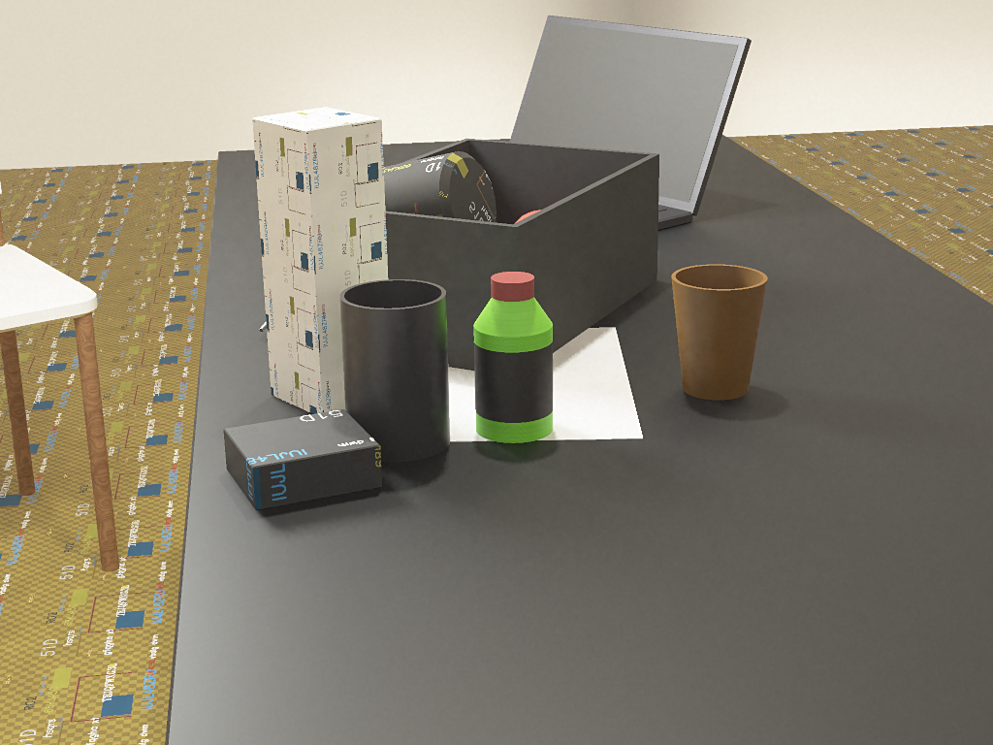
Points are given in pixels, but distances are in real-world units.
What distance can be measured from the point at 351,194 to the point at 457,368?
0.195m

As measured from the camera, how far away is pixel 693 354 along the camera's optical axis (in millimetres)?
1137

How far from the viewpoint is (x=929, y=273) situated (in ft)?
4.788

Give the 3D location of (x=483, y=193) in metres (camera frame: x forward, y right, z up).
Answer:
(1.286, -0.011, 0.150)

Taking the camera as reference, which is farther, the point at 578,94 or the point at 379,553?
the point at 578,94

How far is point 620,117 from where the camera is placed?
1.754 meters

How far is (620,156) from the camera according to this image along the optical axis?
142.1cm

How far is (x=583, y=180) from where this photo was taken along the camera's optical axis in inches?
56.89

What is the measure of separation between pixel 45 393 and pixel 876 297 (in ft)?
7.532

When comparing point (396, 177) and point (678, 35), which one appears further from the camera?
point (678, 35)

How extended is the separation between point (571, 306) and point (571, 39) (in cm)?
65.7

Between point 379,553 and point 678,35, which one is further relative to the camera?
point 678,35

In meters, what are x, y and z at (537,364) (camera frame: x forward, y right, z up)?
(1.055, 0.028, 0.006)

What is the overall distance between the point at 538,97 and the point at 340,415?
90.4 centimetres

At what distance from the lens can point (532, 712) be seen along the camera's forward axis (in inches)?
29.28

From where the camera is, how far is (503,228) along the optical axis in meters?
1.162

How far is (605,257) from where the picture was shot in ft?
4.349

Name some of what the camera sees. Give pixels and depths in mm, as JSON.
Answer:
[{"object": "bottle", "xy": [513, 363], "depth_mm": 1050}, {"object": "box", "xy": [316, 242], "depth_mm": 1076}]
